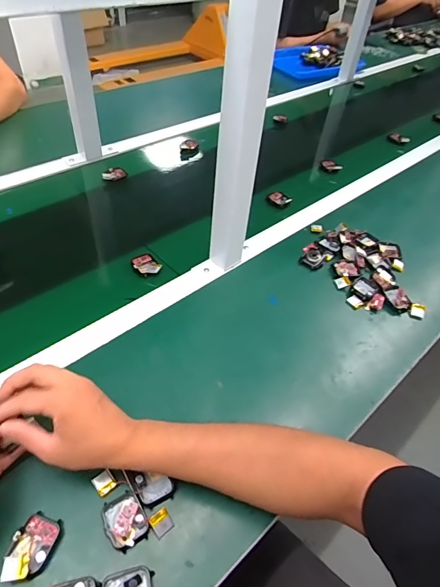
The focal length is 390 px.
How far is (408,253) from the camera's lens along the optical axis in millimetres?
664

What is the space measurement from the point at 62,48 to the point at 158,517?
0.748 metres

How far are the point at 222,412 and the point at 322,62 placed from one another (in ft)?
4.118

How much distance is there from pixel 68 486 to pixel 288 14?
165.1 cm

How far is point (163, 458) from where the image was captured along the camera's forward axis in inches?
14.69

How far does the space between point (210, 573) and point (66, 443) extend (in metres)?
0.180

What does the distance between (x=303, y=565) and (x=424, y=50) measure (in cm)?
162.3

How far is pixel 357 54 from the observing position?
3.795 feet

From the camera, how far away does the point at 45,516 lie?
37.8 centimetres

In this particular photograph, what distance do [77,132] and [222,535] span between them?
2.453ft

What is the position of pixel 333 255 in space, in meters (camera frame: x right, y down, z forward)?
(0.194, -0.064, 0.663)

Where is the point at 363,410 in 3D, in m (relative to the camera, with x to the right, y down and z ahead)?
(0.179, 0.146, 0.484)

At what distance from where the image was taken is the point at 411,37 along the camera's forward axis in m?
1.517

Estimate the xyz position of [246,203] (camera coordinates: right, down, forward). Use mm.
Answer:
(38, -129, 556)

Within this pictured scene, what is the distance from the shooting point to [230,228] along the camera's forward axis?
1.895ft

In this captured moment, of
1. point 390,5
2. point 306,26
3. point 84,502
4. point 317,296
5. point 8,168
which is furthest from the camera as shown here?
point 390,5

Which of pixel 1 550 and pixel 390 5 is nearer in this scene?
pixel 1 550

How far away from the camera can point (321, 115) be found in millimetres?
1654

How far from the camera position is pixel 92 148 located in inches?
32.07

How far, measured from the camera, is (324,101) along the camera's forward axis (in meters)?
1.615

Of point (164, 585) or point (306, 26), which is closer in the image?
point (164, 585)

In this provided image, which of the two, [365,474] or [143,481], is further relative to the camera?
[143,481]

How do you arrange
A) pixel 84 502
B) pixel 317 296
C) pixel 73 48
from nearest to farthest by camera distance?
pixel 84 502, pixel 317 296, pixel 73 48
